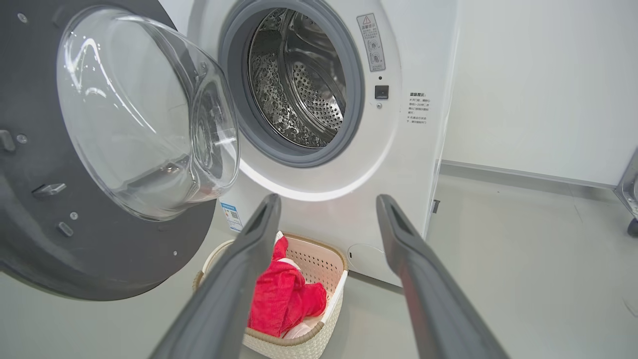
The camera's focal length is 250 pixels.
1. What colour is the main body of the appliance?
White
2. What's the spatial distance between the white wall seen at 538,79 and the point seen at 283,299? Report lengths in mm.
862 mm
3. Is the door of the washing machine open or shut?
Open
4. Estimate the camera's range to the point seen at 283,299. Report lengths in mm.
471 mm
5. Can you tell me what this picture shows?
A gripper points toward a front-loading washing machine, with a laundry basket holding some fabric items on the floor in front of it.
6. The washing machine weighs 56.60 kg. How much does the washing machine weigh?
56.60 kg
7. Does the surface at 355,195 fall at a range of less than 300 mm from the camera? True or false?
false
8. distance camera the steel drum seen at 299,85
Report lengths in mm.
813 mm
